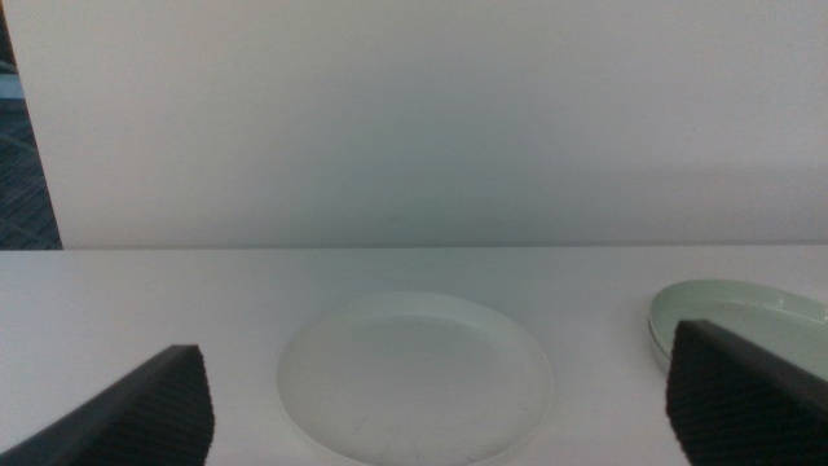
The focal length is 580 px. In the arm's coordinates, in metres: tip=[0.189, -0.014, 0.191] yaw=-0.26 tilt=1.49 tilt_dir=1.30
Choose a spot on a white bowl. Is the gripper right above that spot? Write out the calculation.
White bowl: at (414, 376)
Where the gripper would land: below the picture
Offset right in the picture ≈ 0.012 m
Offset up in the picture ≈ 0.231 m
Picture right, in the arm's axes = (cos(yaw), sin(yaw)) = (cos(-0.26), sin(-0.26)) = (0.966, -0.257)
Picture up, in the arm's axes = (-sin(yaw), cos(yaw)) = (0.257, 0.966)
Move = offset right * picture right + offset up * picture up = 0.012 * (0.966, -0.257) + 0.231 * (0.257, 0.966) = (0.071, 0.220) m
Target = tip + move = (0.189, -0.014) + (0.071, 0.220) = (0.260, 0.206) m
Length of the move = sqrt(0.071^2 + 0.220^2) = 0.231 m
Lined up (within 0.02 m)? 0.231 >= 0.02, so no
